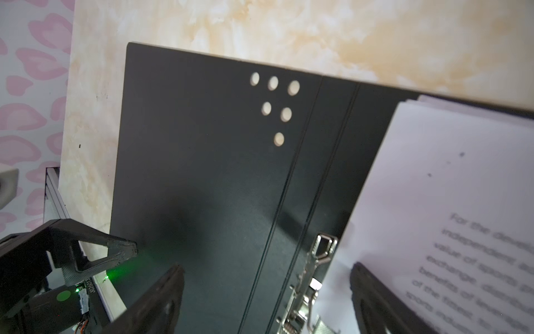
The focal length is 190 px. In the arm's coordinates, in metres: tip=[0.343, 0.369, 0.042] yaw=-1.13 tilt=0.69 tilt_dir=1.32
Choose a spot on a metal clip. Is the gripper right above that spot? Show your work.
Metal clip: pixel (297, 314)
Going straight down, the gripper lands at: (287, 251)
Error right in the picture ~ 0.009 m
Error up in the picture ~ -0.033 m
Picture right, in the arm's axes = (cos(yaw), sin(yaw)) = (cos(-1.13), sin(-1.13)) = (0.427, -0.904)
Picture up, in the arm's axes = (-sin(yaw), cos(yaw)) = (0.904, 0.427)
Move = error right * picture right + error up * picture up = 0.009 * (0.427, -0.904) + (-0.033) * (0.904, 0.427) = (-0.026, -0.022) m
New position = tip + move = (0.343, 0.369) + (-0.026, -0.022) = (0.317, 0.347) m
Length of the move = sqrt((-0.026)**2 + (-0.022)**2) = 0.034 m
Lined up (within 0.02 m)? 0.034 >= 0.02, so no
